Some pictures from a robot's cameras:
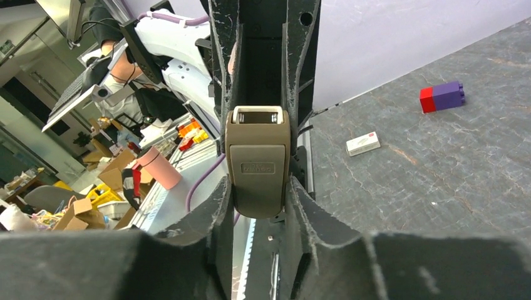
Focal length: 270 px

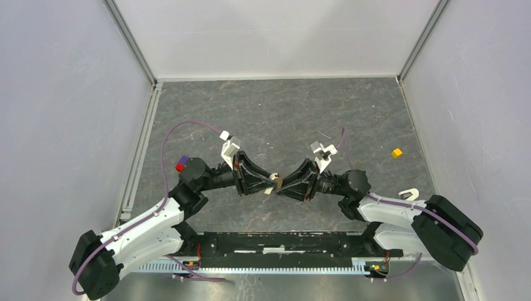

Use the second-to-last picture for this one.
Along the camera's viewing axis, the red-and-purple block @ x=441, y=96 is 44.7 cm out.
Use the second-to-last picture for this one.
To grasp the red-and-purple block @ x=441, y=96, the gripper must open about 4.2 cm.
